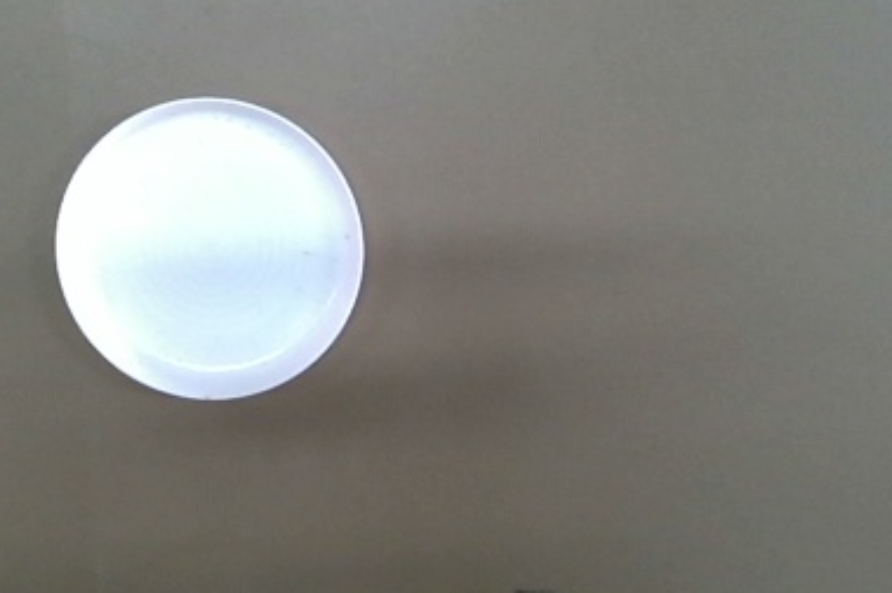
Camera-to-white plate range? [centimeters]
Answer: 56.6
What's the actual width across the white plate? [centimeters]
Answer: 18.6
